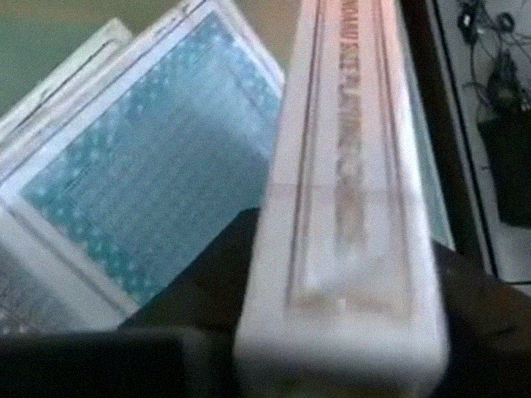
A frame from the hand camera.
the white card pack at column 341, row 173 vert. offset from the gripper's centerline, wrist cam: Up 25 mm
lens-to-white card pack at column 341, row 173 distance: 75 mm
